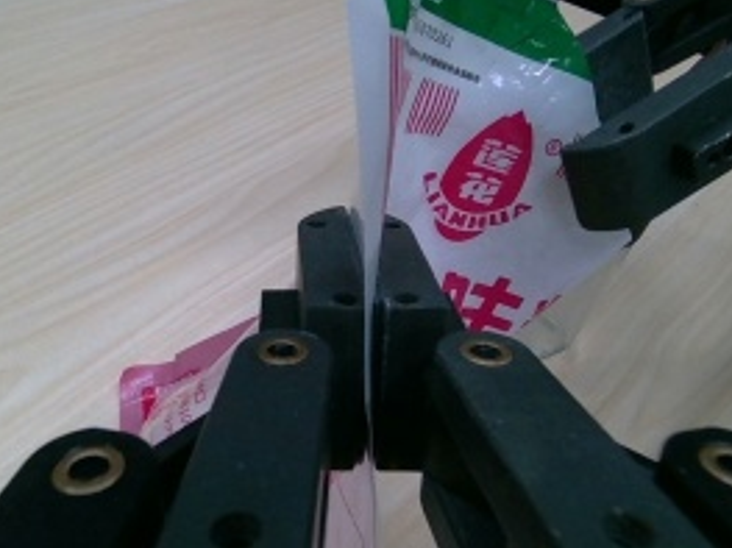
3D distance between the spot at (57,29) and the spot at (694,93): 42.7 centimeters.
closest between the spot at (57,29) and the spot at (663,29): The spot at (663,29).
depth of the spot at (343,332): 8.3 centimeters.
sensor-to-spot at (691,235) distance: 32.7 centimeters.
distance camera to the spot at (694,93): 11.5 centimeters.
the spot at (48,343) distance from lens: 23.3 centimeters.
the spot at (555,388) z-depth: 7.1 centimeters.
